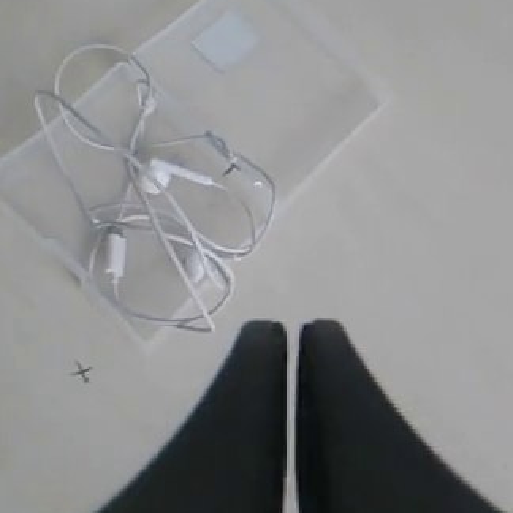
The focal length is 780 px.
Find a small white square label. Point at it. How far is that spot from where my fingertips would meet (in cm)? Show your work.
Where the fingertips would meet: pixel (298, 379), depth: about 12.0 cm
Small white square label: pixel (230, 37), depth: about 42.8 cm
Forward = object depth - fingertip depth = 42.8 - 12.0 = 30.8 cm
Right of the fingertips: about -3.4 cm
Down from the fingertips: about -10.1 cm
Total distance = sqrt(forward^2 + right^2 + down^2) = sqrt(30.8^2 + (-3.4)^2 + (-10.1)^2) = 32.6 cm
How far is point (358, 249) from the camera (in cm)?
40.3
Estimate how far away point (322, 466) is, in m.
0.08
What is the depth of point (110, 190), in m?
0.39
